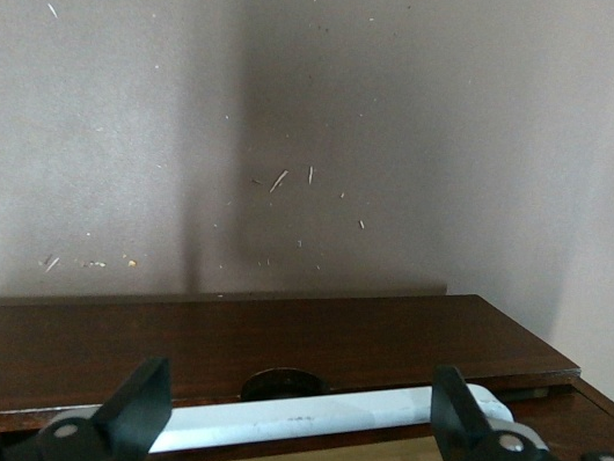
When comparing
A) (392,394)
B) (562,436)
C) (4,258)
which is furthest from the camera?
(4,258)

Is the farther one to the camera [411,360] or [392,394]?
[411,360]

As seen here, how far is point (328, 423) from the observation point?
0.159 meters

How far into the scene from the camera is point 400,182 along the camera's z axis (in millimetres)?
304

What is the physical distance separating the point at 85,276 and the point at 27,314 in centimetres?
3.8

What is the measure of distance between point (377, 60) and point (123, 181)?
17.1cm

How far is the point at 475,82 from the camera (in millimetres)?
299

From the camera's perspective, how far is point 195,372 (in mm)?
205

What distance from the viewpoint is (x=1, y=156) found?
0.809 ft

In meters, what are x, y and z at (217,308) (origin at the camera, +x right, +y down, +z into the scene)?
(-0.054, 0.047, 0.270)

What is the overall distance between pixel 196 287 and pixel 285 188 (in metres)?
0.087

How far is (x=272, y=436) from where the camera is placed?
0.154m

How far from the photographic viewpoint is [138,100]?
25.5 centimetres

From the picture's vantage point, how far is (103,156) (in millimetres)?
258

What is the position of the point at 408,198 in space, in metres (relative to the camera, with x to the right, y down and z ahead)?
(0.070, -0.022, 0.309)

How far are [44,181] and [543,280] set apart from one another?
35.9 cm

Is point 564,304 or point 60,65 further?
point 564,304

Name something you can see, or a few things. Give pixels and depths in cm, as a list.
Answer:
- white bar handle [314,416]: 15.8 cm
- drawer [279,355]: 22.5 cm
